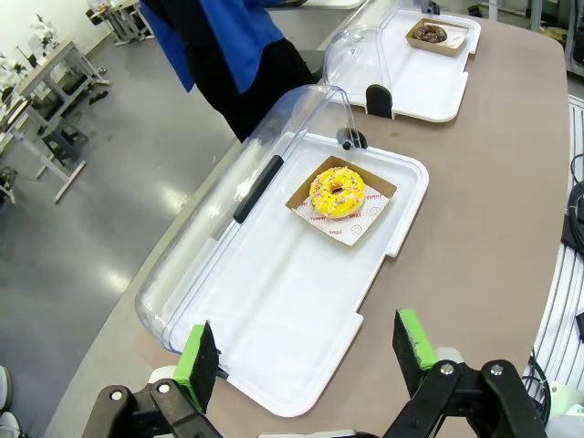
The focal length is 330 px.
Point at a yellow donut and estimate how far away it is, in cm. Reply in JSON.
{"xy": [338, 191], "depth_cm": 54.9}
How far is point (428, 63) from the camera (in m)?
0.676
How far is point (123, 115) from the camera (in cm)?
289.8
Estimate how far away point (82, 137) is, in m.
2.952
